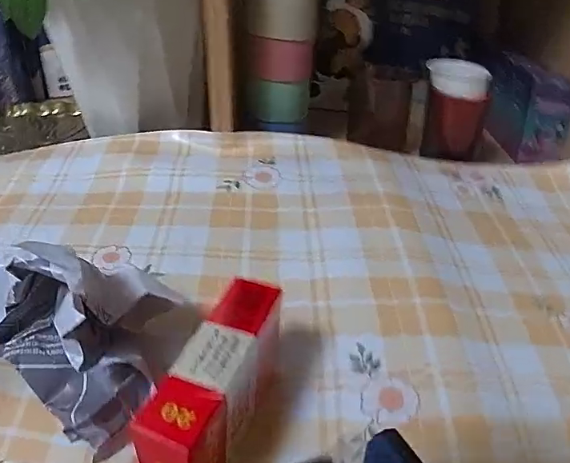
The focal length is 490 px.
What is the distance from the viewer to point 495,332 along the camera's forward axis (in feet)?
0.928

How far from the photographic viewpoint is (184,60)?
458mm

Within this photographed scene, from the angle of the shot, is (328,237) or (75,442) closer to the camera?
(75,442)

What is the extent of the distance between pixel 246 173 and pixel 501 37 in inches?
21.07

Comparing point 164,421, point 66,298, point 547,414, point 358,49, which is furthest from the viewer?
point 358,49

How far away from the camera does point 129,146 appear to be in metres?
0.439

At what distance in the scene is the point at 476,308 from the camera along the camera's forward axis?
0.299 m

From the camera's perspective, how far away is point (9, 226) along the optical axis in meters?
0.338

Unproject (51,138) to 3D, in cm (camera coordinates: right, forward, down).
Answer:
(-27.7, 54.7, -12.1)

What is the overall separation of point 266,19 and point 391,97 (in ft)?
0.519

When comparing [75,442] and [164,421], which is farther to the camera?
[75,442]

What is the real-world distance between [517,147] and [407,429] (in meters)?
0.454

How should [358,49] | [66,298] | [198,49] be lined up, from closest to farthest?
[66,298] → [198,49] → [358,49]

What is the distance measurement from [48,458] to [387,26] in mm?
639

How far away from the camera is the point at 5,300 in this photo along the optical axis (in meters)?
0.225

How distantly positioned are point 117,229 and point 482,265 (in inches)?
10.47

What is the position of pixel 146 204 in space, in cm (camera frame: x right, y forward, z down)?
(-10.7, 37.3, -2.2)

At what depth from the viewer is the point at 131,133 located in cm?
47.2

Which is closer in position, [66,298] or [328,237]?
[66,298]

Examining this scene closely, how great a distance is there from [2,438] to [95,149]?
308 millimetres

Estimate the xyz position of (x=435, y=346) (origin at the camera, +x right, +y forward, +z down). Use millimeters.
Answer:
(88, 267, 62)

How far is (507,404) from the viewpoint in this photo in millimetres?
237

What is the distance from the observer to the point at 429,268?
0.325 metres
